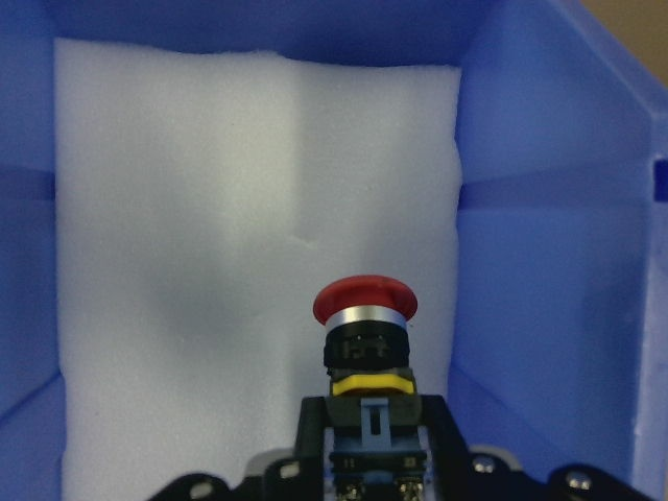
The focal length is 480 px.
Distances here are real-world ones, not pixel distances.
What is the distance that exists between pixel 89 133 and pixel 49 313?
0.256ft

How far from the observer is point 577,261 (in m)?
0.152

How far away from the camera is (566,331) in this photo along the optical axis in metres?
0.156

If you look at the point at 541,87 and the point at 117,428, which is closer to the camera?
the point at 541,87

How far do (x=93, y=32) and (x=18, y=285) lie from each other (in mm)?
107

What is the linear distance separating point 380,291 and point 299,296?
0.218ft

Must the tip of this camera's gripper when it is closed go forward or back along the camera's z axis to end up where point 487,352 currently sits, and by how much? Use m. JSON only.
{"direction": "forward", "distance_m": 0.046}

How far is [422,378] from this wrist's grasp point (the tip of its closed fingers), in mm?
81

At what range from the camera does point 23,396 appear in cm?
18.1

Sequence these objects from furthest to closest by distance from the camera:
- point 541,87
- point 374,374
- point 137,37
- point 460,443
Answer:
1. point 137,37
2. point 541,87
3. point 374,374
4. point 460,443

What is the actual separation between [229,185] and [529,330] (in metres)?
0.138

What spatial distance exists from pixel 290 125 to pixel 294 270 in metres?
0.066

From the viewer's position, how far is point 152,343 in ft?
0.707

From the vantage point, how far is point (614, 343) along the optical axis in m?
0.135

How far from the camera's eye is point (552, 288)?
6.46 inches

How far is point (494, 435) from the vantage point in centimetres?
19.8

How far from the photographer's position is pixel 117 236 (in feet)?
0.690

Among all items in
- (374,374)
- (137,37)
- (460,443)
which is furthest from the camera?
(137,37)

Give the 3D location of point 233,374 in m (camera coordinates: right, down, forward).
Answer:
(-0.049, 0.058, 0.221)

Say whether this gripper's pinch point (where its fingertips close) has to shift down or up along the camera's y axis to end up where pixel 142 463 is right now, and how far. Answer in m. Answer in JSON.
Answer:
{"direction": "down", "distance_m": 0.038}

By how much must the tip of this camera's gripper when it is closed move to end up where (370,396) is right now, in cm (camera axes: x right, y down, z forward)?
(-0.2, -1.5, -1.5)

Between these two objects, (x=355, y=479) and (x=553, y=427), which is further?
(x=553, y=427)

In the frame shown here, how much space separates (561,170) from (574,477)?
97mm

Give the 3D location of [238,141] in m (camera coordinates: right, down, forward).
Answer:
(-0.045, -0.047, 0.215)

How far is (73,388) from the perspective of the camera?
0.694ft

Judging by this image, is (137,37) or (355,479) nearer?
(355,479)

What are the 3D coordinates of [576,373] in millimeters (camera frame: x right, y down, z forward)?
(74, 40, 151)
